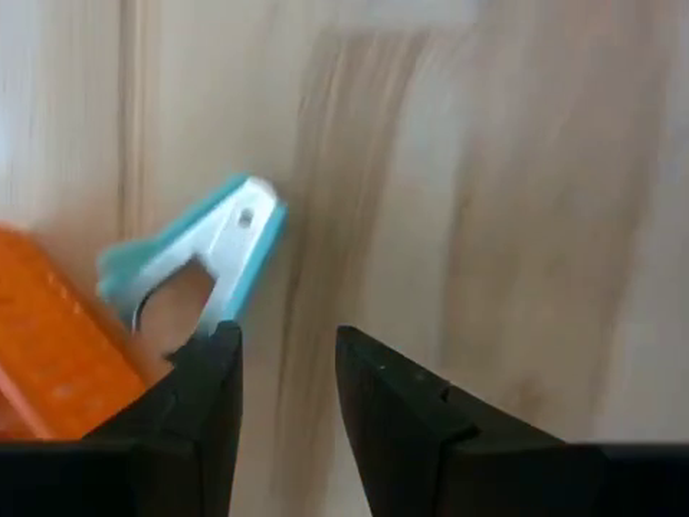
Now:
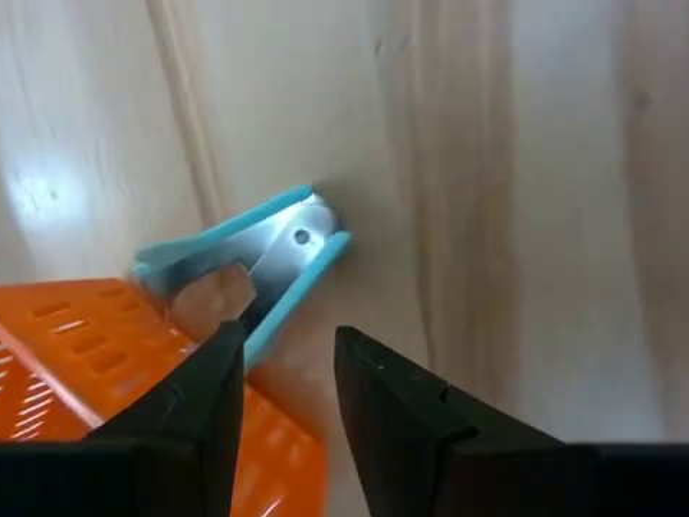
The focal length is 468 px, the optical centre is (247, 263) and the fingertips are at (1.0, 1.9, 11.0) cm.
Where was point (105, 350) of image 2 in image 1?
[0, 292]
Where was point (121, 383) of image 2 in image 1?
[11, 321]
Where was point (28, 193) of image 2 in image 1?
out of view
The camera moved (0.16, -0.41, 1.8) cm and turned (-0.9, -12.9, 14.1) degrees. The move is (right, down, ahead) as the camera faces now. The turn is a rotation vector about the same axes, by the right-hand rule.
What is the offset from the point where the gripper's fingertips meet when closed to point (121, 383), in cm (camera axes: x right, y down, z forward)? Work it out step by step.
Match in image 1: (11, 321)
Lens distortion: small
Corrected for the turn = (11, 321) rotated by (0.9, 12.9, -14.1) degrees = (149, 348)
Shift in y = 348 - 383 = -35 px
Pixels from centre = 348 - 263 = 85 px
Depth = (focal length * move down - pixels from centre * move ahead) / shift = (468 * (-0.41) - 85 * 1.8) / (-35) = (-191.88 - 153) / (-35) = -344.88 / (-35) = 9.9 cm
Right of the camera = (x - centre x) * depth / focal length = (121 - 247) * 9.9 / 468 = -2.7 cm
Down from the camera = (y - centre y) * depth / focal length = (383 - 263) * 9.9 / 468 = 2.5 cm
From the fingertips = (right, down, depth) - fingertips = (-2.7, 2.5, 9.9) - (1.0, 1.9, 11.0) = (-3.7, 0.6, -1.1) cm
Between the fingers? maybe
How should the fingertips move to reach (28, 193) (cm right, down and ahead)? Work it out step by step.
Match in image 1: out of view, so can't triangulate
Estimated depth ≈ 16.5 cm
Right of the camera = (x - centre x) * depth / focal length = (28 - 247) * 16.5 / 468 = -7.7 cm
Down from the camera = (y - centre y) * depth / focal length = (193 - 263) * 16.5 / 468 = -2.5 cm
From the fingertips = (right, down, depth) - fingertips = (-7.7, -2.5, 16.5) - (1.0, 1.9, 11.0) = (-8.7, -4.4, 5.5) cm
Between the fingers? no
